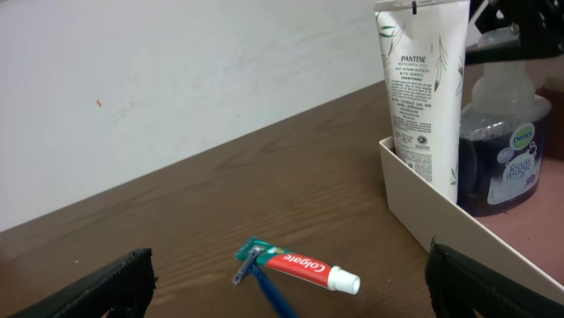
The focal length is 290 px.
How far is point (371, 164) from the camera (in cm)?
40.7
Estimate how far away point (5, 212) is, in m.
0.58
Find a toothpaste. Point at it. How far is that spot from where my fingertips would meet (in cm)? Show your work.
Where the fingertips would meet: at (281, 261), depth: about 9.5 cm
Toothpaste: at (277, 259), depth: about 29.4 cm
Forward = object depth - fingertip depth = 29.4 - 9.5 = 19.9 cm
Right of the fingertips: about -0.6 cm
Down from the fingertips: about 6.8 cm
Straight-line distance = sqrt(forward^2 + right^2 + down^2) = sqrt(19.9^2 + (-0.6)^2 + 6.8^2) = 21.0 cm
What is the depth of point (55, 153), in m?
0.56
